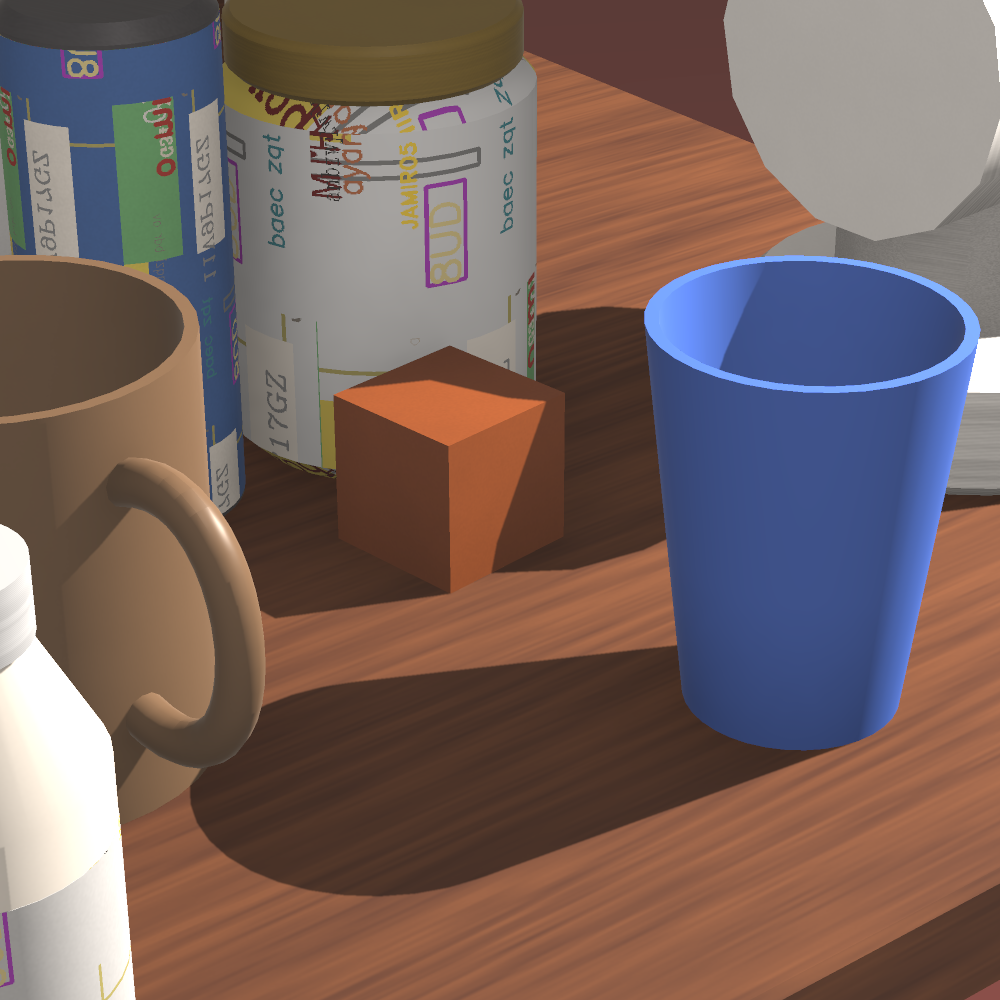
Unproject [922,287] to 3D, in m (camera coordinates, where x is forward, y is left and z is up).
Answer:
(0.569, -0.091, 0.046)

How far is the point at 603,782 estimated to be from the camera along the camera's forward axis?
56.3 cm

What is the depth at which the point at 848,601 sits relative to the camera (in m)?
0.55

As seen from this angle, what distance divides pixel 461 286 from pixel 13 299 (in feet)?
0.42

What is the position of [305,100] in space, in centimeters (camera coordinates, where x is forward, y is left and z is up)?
(63.8, 4.7, 9.6)

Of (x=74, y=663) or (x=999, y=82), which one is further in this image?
(x=999, y=82)

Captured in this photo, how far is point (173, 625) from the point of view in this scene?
0.54m

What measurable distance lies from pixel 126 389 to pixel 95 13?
0.411ft

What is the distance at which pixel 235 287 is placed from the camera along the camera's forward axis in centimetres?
67.6

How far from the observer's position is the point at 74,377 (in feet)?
1.90

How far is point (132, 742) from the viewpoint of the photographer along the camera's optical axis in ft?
1.78

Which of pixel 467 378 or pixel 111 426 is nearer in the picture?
pixel 111 426

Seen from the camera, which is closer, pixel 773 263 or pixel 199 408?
pixel 199 408

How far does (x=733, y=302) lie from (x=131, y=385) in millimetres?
141

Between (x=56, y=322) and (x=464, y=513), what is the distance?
11.1cm

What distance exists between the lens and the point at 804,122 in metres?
0.67

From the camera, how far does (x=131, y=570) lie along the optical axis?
52.6 cm

